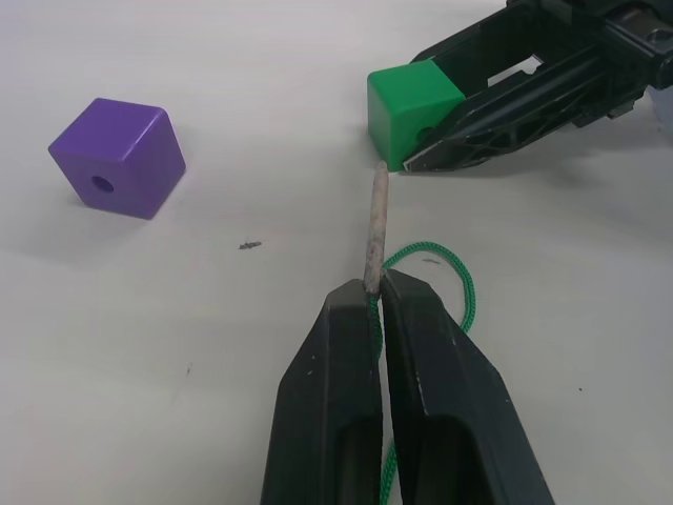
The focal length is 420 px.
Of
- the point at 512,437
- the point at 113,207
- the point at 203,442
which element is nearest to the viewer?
the point at 512,437

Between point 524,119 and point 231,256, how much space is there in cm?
11.2

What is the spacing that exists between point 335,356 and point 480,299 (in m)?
0.082

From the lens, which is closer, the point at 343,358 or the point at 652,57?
the point at 343,358

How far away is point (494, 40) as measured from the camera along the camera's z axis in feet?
0.558

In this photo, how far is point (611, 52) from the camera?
0.136m

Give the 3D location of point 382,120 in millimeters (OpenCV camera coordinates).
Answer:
(17, -50, 159)

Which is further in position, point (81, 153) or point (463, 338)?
point (81, 153)

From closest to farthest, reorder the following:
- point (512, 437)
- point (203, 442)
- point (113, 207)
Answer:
point (512, 437) < point (203, 442) < point (113, 207)

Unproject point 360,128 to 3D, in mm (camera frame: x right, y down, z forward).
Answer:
(10, -55, 185)

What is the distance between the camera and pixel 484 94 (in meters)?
0.147

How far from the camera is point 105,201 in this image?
0.156 meters

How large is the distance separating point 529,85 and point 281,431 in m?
0.139

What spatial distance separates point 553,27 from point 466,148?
6.1 cm

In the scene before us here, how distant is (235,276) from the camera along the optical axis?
0.141 metres

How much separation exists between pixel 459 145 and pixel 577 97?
42 mm

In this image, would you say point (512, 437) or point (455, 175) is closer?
point (512, 437)

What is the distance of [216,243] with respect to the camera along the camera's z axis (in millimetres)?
151

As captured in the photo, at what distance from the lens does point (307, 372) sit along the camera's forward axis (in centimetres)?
6.6

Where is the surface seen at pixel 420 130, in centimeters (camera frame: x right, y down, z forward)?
(3.1, -4.5, 15.6)

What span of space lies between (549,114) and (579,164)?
0.125ft

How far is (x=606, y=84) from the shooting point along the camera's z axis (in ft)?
0.462

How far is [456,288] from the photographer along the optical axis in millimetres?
136
